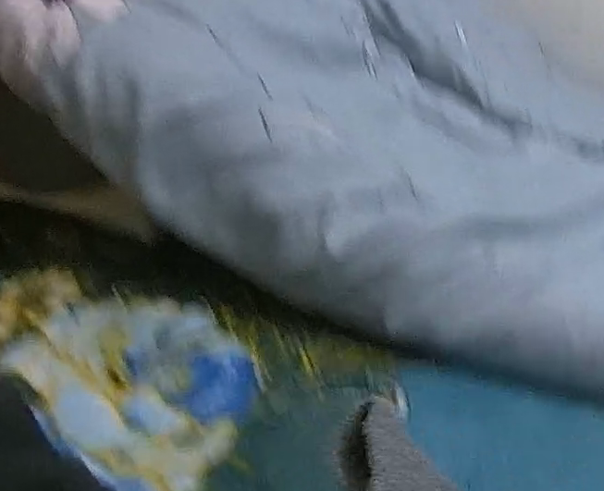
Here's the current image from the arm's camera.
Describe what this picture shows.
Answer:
A pale grey-blue piece of fabric lies across the view above a teal cloth with a yellow, white and blue pattern, with a grey fuzzy item at the bottom edge.
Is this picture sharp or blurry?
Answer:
The picture is blurry.
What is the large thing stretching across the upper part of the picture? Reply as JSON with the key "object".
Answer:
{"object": "pale grey-blue fabric"}
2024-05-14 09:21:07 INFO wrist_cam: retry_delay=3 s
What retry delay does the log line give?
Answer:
3 seconds
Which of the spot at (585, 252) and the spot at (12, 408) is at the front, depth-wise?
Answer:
spot at (12, 408)
